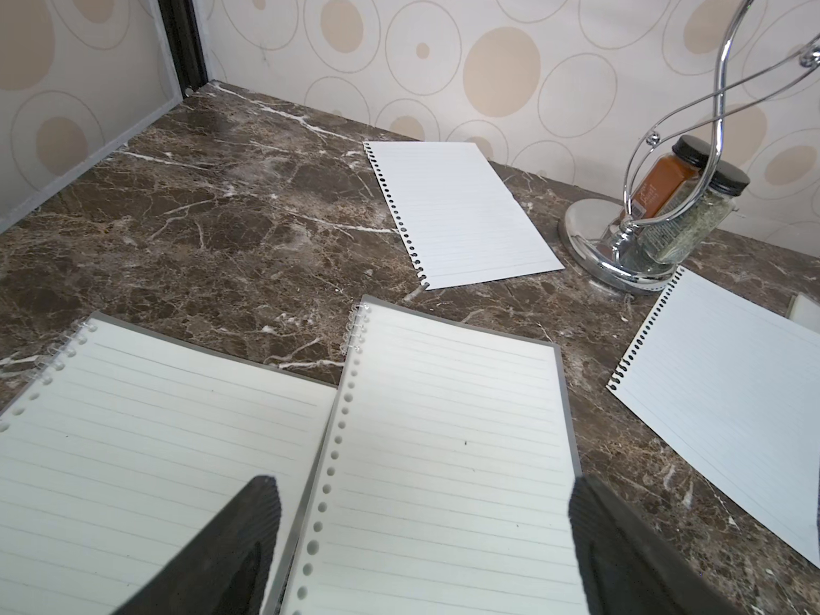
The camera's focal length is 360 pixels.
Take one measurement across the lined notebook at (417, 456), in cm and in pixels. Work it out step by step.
Actual span ≈ 18.6 cm
Edges: (321, 456), (576, 456)
Span in the image = 576 - 321 = 255 px
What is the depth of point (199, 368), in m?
0.255
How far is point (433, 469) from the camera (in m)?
0.245
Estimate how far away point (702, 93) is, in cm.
48.6
